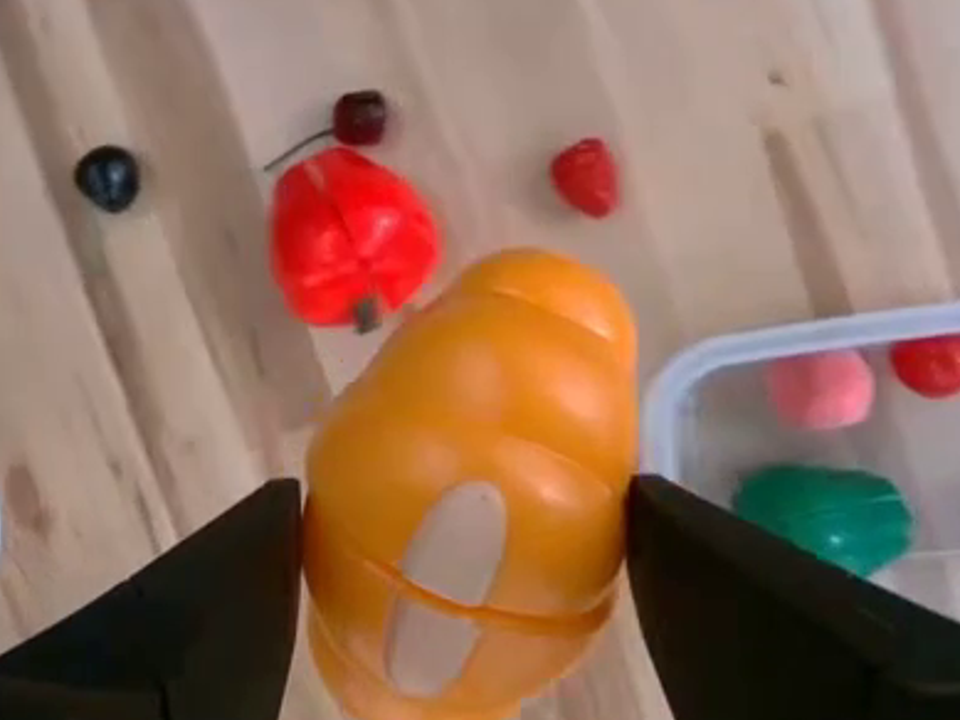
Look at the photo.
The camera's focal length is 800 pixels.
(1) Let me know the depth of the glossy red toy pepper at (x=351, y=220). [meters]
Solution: 0.259 m
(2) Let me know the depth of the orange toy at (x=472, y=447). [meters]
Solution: 0.090 m
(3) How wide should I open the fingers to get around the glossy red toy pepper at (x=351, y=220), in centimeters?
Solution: 6.0 cm
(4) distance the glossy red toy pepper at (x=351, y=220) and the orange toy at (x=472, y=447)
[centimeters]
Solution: 18.1 cm
